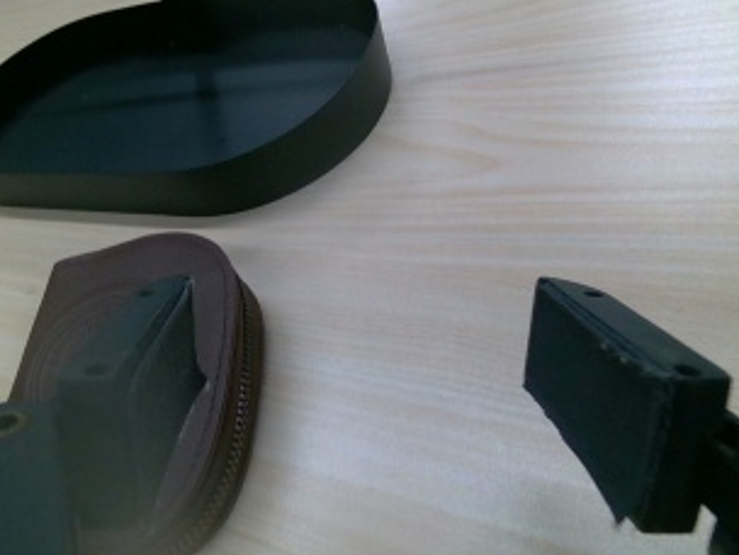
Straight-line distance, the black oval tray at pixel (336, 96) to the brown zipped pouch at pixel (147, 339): 167 mm.
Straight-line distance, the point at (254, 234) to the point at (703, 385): 185 mm.
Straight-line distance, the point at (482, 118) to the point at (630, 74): 60 mm.
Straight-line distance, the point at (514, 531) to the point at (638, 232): 104 mm.
